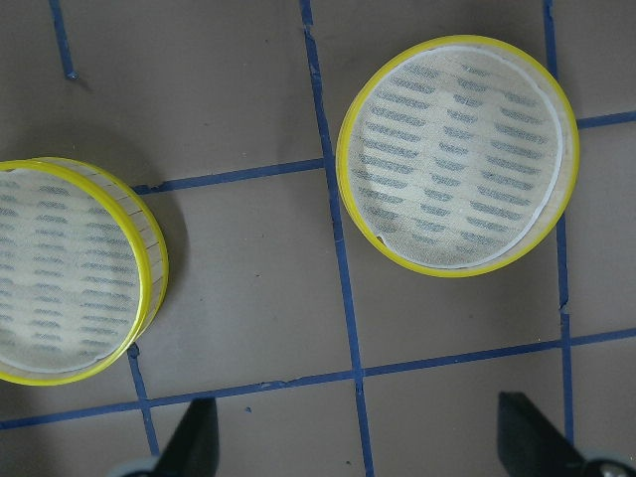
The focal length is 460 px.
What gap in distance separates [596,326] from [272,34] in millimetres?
472

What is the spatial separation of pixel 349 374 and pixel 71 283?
1.021ft

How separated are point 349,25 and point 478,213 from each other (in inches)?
8.98

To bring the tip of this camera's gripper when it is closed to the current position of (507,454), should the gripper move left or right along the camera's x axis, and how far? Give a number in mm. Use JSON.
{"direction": "right", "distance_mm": 45}

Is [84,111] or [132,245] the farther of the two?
[84,111]

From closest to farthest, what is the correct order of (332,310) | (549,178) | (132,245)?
(132,245) < (549,178) < (332,310)

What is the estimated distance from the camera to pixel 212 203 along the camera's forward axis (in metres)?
0.486

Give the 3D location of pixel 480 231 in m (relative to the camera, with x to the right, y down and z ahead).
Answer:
(0.164, -0.008, 0.473)

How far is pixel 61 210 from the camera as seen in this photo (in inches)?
17.98

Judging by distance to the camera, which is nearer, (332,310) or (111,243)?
(111,243)

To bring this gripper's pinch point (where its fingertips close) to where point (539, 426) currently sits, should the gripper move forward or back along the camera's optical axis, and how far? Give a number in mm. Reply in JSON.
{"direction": "back", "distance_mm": 38}

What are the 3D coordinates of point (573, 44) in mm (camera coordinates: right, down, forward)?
(256, -196, 464)

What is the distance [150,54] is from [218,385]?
35.9 centimetres

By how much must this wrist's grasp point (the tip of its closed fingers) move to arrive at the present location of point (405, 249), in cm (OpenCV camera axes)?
(7.5, -4.6, 30.8)

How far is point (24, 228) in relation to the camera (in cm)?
45.9

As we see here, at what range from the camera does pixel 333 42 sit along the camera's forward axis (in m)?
0.460

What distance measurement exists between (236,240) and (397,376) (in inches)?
9.36

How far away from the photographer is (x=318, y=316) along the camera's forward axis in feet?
1.678

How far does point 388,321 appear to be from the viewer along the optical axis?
1.687 ft

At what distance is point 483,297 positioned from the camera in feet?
1.678

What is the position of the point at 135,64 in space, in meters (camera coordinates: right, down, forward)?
(-0.183, -0.174, 0.459)

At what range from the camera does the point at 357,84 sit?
0.469 metres

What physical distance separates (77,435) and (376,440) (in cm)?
34.8

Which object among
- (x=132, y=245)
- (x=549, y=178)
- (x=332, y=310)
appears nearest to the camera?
(x=132, y=245)

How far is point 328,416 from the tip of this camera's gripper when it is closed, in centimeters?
40.2

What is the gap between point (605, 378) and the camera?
530 millimetres
